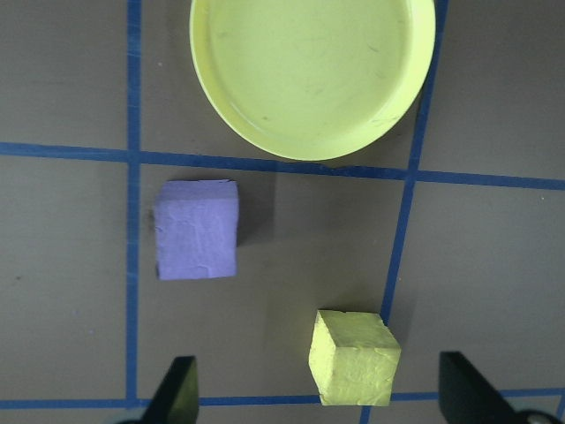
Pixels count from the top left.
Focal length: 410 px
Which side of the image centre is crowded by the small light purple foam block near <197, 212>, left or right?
Left.

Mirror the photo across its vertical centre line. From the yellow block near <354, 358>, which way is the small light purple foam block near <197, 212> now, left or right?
Right.

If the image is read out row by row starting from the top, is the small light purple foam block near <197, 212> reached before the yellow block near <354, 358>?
Yes.

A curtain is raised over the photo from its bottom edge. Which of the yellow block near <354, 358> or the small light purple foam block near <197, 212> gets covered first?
The yellow block.

